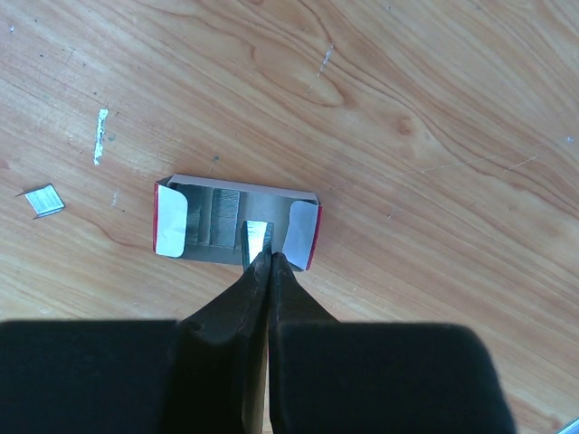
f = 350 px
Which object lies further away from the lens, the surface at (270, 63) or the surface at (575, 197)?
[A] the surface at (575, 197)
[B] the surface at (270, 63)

A

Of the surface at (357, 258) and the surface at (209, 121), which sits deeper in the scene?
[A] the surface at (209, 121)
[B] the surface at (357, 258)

B

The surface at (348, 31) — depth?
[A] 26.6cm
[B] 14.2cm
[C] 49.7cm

B

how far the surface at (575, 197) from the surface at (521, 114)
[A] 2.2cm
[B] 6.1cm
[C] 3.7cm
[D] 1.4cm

B

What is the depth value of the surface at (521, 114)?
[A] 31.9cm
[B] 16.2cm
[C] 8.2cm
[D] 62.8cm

B

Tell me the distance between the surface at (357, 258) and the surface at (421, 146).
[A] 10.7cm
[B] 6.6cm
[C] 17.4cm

B

